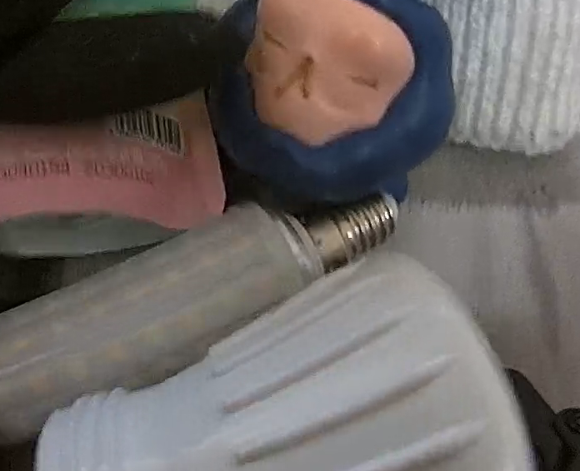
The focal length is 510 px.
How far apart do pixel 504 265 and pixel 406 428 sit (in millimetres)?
74

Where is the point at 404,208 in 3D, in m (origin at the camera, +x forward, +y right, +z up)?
(0.132, 0.030, 0.006)

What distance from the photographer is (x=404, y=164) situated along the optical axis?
0.121 m

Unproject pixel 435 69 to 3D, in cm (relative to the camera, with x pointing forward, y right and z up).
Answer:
(11.3, 3.5, 3.7)

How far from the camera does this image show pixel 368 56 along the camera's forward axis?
10.2 centimetres

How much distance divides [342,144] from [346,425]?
0.214 ft

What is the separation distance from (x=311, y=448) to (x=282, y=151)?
68 millimetres

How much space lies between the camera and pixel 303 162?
4.51 inches

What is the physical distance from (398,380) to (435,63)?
0.250ft

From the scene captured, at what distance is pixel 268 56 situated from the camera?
106 millimetres

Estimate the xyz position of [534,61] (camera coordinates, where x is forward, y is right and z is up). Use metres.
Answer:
(0.138, 0.076, 0.049)

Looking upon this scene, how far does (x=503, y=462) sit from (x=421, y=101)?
3.16 inches

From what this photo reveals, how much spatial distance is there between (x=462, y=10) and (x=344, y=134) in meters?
0.063

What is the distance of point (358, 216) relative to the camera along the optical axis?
0.410 ft

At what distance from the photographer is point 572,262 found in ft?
0.423

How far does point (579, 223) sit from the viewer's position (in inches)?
5.33

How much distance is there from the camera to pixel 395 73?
0.106m

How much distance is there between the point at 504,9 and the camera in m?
0.132
